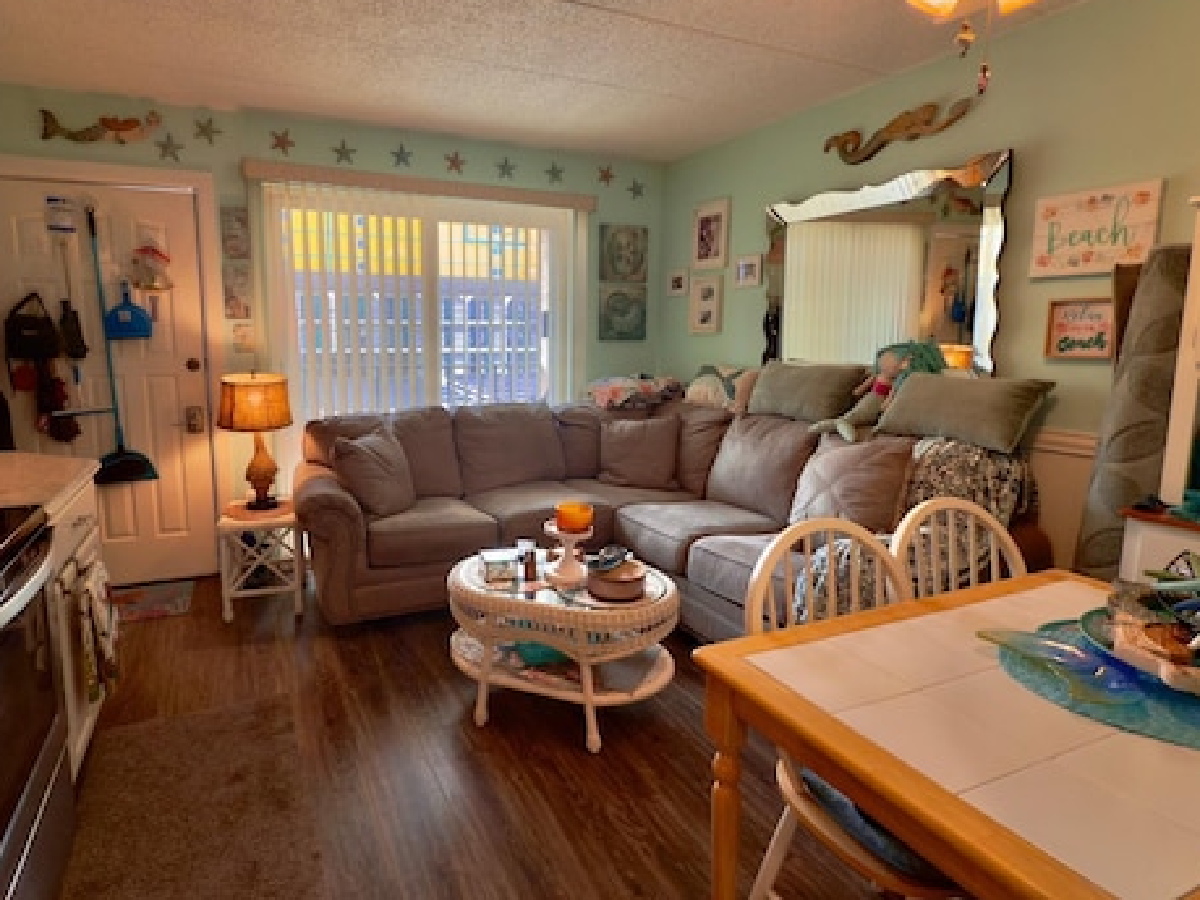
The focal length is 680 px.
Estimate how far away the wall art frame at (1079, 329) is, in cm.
240.6
